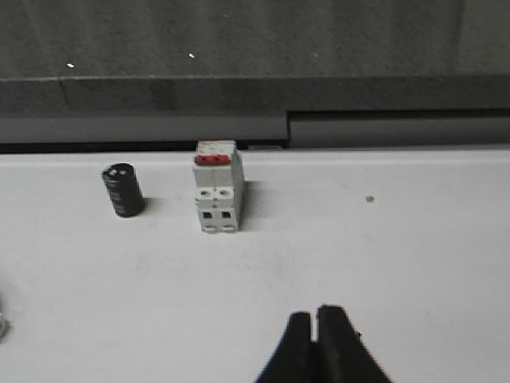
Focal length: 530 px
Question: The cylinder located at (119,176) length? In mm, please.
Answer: 53 millimetres

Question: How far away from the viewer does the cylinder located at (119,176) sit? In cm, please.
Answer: 51.4 centimetres

